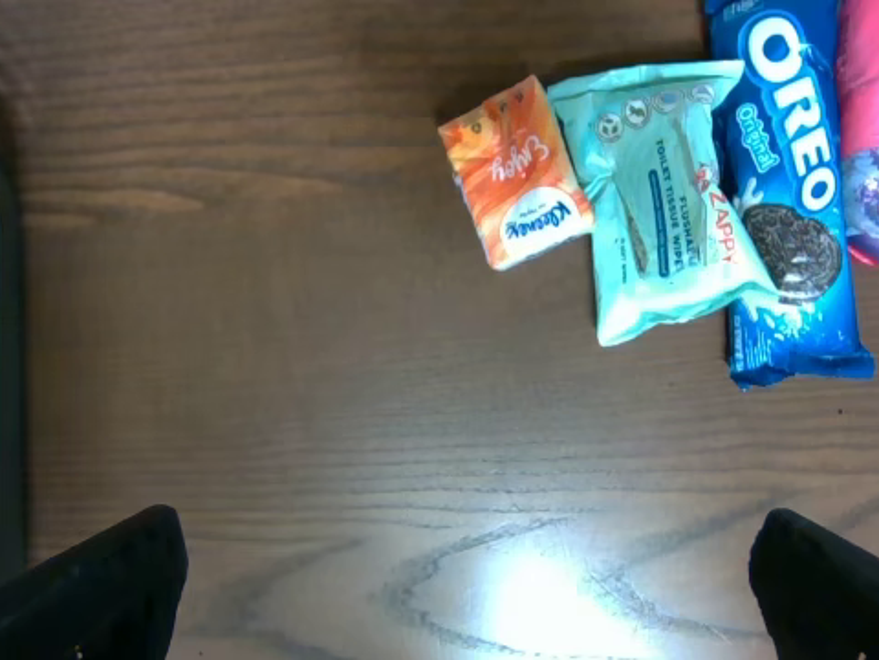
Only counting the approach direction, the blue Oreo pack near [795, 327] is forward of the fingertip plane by 16.9 cm.
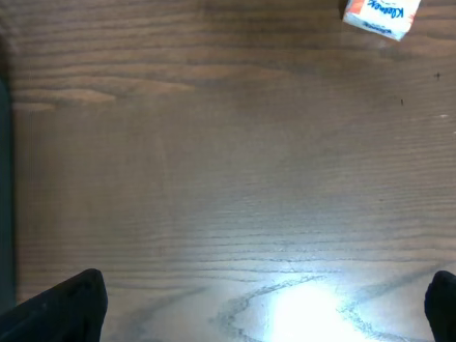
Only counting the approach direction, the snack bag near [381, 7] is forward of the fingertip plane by 22.6 cm.
